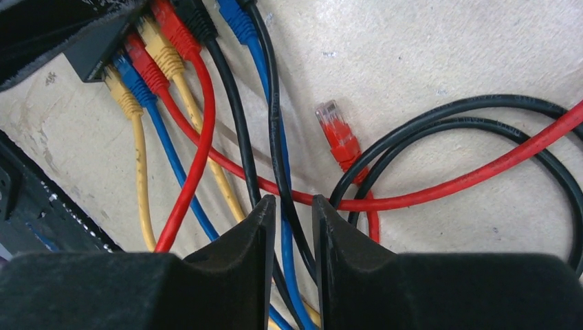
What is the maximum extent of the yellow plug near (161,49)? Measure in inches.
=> I'd put the yellow plug near (161,49) at 1.4 inches.
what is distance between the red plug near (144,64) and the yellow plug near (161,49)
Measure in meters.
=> Estimated: 0.016 meters.
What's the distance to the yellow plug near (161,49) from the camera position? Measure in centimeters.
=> That's 16.3 centimeters.
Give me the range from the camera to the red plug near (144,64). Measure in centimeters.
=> Its depth is about 17.1 centimeters.
